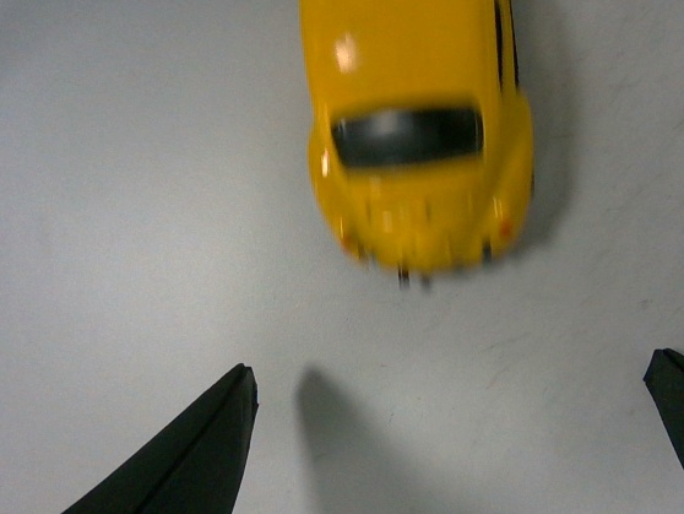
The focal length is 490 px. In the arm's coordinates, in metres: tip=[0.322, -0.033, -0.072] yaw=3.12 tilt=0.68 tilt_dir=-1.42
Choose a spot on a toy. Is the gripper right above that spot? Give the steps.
Toy: at (417, 108)
Where the gripper would land: (433, 366)
Gap right in the picture ≈ -0.001 m
Gap up in the picture ≈ 0.044 m
Picture right, in the arm's axes = (cos(yaw), sin(yaw)) = (cos(3.12), sin(3.12)) = (-1.000, 0.022)
Picture up, in the arm's axes = (-sin(yaw), cos(yaw)) = (-0.022, -1.000)
Move = gap right · picture right + gap up · picture up = -0.001 · (-1.000, 0.022) + 0.044 · (-0.022, -1.000) = (0.000, -0.044) m
Target = tip + move = (0.322, -0.033) + (0.000, -0.044) = (0.322, -0.077) m
Length of the move = √(0.000² + (-0.044)²) = 0.044 m
Lined up (within 0.02 m)? 0.044 ≥ 0.02, so no
